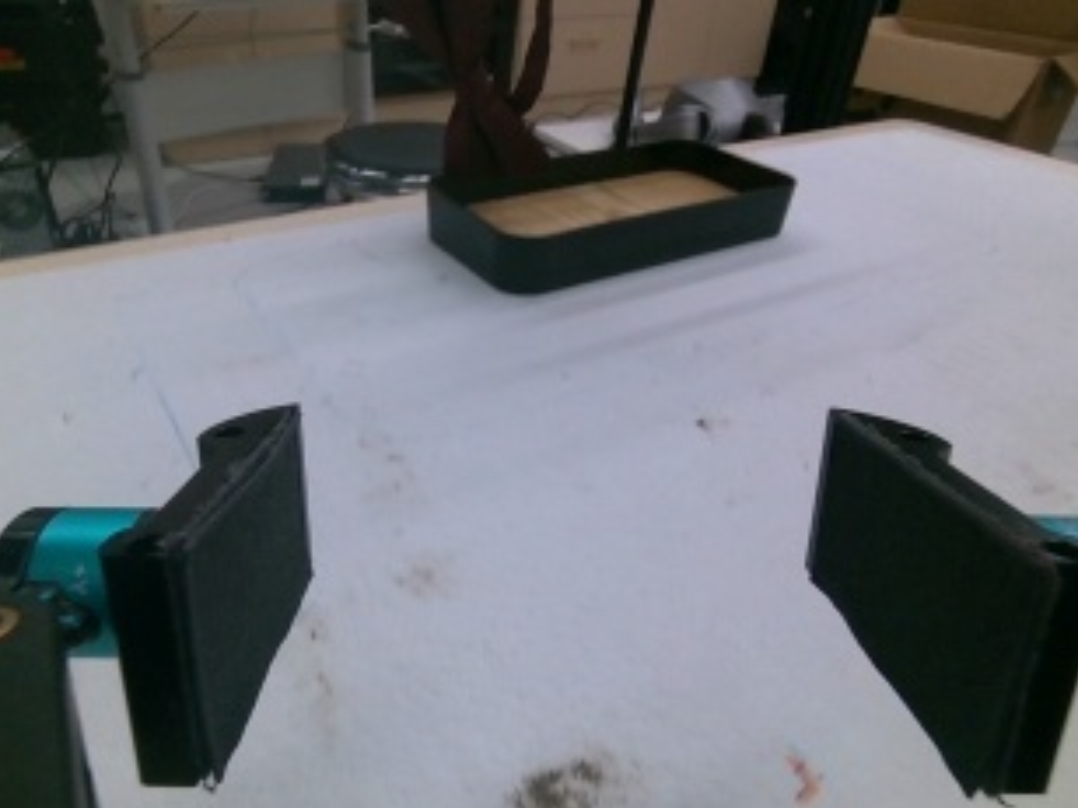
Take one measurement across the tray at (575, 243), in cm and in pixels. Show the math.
Physical size ≈ 20.1 cm
Opposite edges: (435, 243), (791, 187)
Apparent size = √((791 − 435)² + (243 − 187)²) = 360 px
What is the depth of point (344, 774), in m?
0.17
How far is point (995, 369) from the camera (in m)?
0.33
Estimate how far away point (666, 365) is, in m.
0.32
